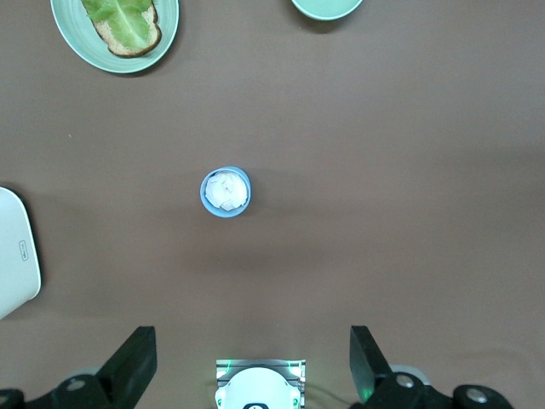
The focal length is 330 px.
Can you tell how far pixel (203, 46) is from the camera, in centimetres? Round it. 56 cm
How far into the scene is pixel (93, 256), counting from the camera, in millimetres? 654 mm
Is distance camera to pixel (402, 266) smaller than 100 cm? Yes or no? yes
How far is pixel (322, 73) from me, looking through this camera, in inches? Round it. 23 in
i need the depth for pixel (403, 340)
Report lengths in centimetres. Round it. 71 cm
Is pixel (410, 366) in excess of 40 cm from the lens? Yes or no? yes
